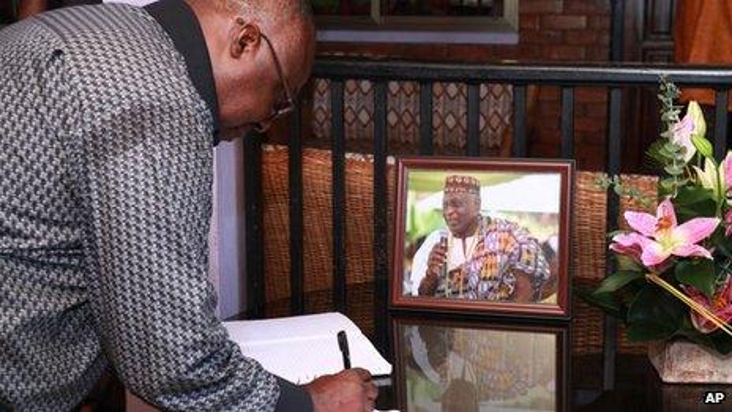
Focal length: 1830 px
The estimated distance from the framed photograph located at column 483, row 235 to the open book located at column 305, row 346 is 0.46 metres.
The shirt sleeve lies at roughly 2.77 metres from the camera.
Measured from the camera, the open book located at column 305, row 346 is 3.64 metres away.
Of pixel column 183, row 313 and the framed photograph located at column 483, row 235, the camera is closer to pixel column 183, row 313.
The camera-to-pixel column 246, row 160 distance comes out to 4.51 metres.
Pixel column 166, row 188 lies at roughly 2.77 metres from the camera.
